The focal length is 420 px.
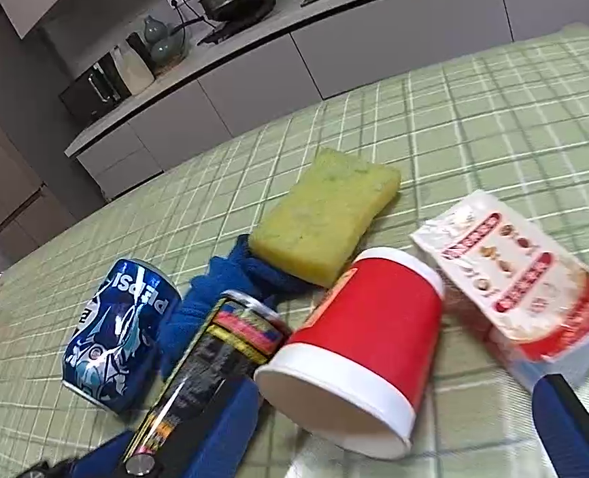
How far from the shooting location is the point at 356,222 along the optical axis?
0.258m

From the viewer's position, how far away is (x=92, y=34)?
2.057 m

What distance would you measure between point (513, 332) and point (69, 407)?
0.375 metres

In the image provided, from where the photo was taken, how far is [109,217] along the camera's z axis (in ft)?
1.929

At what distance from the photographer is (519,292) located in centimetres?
16.5

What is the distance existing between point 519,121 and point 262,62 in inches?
55.20

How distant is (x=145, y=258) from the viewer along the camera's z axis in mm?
430

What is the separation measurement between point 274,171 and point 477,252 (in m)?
0.261

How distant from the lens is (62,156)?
2.087 meters

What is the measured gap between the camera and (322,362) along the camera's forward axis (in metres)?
0.146

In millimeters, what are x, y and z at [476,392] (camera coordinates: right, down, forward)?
(82, 72, 171)

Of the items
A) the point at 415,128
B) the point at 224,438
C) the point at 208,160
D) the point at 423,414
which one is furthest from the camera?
the point at 208,160

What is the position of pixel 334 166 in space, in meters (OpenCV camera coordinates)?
(0.027, -0.051, 0.295)

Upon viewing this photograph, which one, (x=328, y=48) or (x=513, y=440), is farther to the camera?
(x=328, y=48)

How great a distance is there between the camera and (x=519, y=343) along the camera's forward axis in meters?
0.151

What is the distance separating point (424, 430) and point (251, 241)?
156mm

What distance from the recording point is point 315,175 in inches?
11.52

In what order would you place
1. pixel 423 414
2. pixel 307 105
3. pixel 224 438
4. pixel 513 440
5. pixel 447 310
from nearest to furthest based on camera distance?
pixel 224 438, pixel 513 440, pixel 423 414, pixel 447 310, pixel 307 105

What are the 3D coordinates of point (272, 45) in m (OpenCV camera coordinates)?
(-0.115, -0.730, 1.470)

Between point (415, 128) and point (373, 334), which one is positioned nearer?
point (373, 334)

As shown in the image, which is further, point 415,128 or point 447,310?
point 415,128

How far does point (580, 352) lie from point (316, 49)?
5.007 ft
